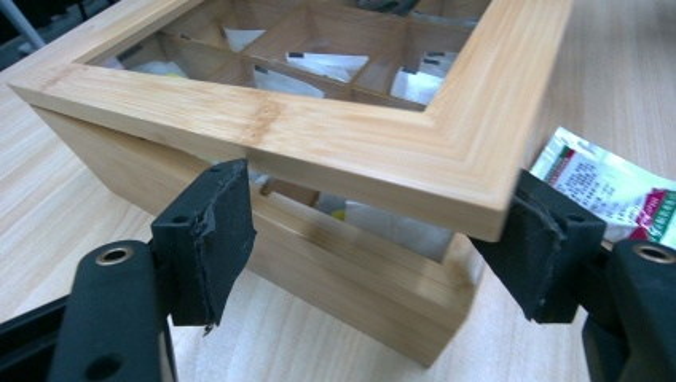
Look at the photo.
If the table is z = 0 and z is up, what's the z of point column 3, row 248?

0 mm

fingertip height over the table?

87 mm

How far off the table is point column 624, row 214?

17 mm

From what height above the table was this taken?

176 mm

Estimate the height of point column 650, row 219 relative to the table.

16 mm

